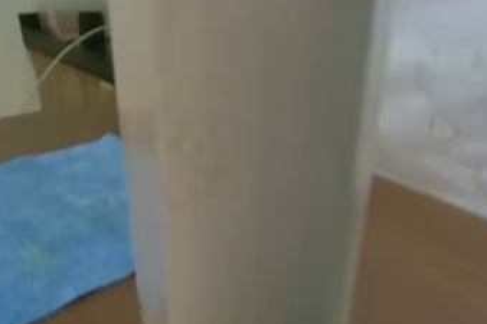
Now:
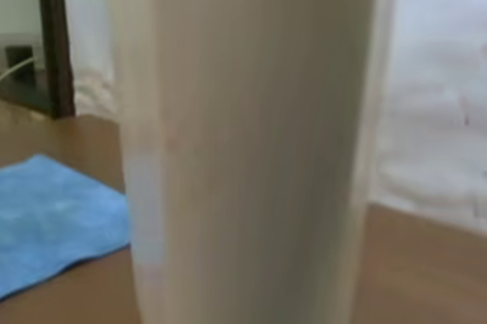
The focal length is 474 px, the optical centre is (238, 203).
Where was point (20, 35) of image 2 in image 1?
[93, 0]
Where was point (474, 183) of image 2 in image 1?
out of view
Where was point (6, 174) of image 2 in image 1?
[80, 154]
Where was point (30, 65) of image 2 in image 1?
[101, 33]
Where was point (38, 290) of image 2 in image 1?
[115, 290]
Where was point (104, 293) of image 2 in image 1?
hidden
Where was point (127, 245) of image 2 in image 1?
hidden
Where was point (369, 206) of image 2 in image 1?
[466, 216]
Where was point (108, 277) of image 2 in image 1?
hidden
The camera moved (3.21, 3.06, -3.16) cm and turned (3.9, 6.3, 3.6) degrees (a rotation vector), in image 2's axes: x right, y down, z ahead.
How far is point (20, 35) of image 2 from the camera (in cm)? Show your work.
Same point in image 1: (93, 0)
Lens distortion: small
Corrected for the turn = (93, 0) rotated by (-3.9, -6.3, -3.6) degrees = (27, 41)
Disparity in x = 27 - 20 = 7 px, too small to triangulate
Depth by eye ~ 144.2 cm
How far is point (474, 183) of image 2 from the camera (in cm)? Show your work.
Same point in image 1: out of view, so can't triangulate
Depth by eye ~ 46.9 cm
